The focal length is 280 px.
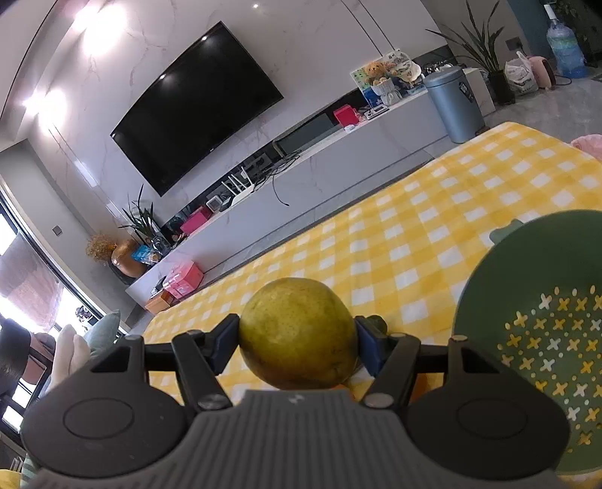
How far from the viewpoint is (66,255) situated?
205.5 centimetres

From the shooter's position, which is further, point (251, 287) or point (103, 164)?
point (103, 164)

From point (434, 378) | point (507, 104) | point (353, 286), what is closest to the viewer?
point (434, 378)

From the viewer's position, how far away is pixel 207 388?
2.44 inches

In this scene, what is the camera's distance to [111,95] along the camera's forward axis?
1.597 m

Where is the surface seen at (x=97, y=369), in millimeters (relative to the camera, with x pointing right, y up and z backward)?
(-59, -34, -63)

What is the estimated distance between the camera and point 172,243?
2.263 metres

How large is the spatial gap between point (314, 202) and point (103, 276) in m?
2.205

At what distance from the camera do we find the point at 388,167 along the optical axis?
5.189 ft

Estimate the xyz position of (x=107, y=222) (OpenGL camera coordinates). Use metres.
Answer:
(-1.807, 0.291, -2.247)

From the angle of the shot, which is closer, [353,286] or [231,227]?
[353,286]

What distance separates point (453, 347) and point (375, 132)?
5.374 ft

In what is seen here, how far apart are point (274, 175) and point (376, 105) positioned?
2.640 ft

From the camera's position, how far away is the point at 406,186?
49.8 cm

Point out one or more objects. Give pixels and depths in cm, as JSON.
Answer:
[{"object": "yellow-green pear", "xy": [298, 332], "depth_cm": 10.7}, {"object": "green colander", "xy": [485, 278], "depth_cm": 18.2}, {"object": "table", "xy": [326, 257], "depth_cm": 48.8}]

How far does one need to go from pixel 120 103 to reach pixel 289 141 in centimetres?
138.3

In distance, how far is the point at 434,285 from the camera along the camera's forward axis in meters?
0.297

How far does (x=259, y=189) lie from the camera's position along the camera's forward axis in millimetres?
1743
